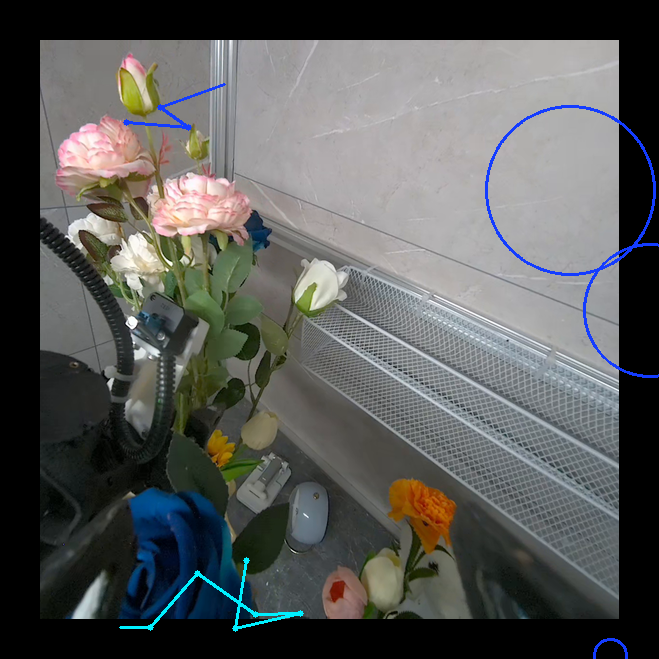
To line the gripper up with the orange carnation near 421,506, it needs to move 11 centimeters to the right.
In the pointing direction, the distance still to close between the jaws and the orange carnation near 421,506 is 13 centimeters.
